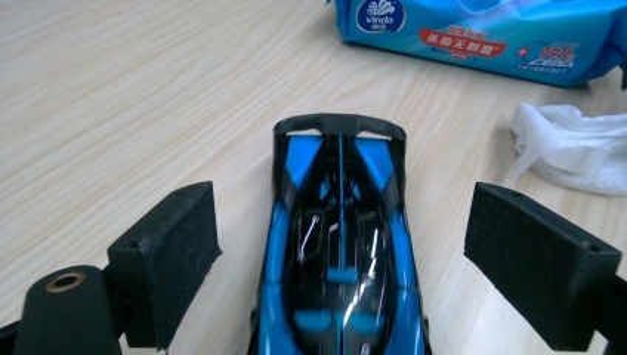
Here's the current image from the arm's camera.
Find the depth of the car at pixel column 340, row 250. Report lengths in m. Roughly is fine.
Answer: 0.13 meters
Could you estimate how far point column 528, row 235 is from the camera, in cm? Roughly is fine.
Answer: 8 centimeters
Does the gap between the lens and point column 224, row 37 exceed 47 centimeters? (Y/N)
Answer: N
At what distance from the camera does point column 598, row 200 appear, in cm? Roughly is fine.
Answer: 18 centimeters
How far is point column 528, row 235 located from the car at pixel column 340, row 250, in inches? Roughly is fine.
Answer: 3 inches
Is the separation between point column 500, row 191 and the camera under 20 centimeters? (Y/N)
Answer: Y
